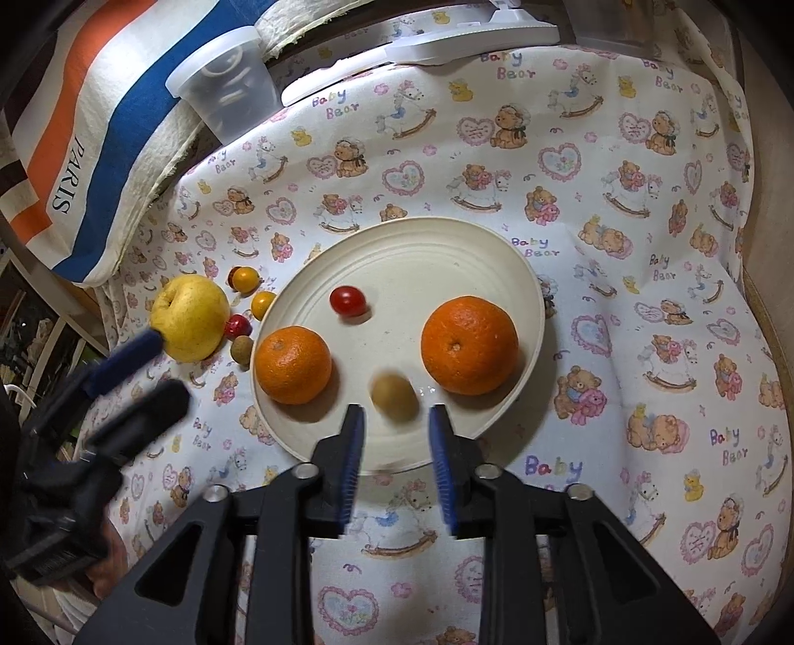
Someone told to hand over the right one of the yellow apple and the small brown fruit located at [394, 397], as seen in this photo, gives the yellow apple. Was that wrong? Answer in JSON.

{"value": "yes"}

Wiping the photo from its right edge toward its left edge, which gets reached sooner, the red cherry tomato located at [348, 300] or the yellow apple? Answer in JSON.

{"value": "the red cherry tomato"}

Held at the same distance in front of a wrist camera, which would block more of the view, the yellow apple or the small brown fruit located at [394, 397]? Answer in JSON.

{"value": "the yellow apple"}

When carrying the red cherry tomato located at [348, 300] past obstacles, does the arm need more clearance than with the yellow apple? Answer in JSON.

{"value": "no"}

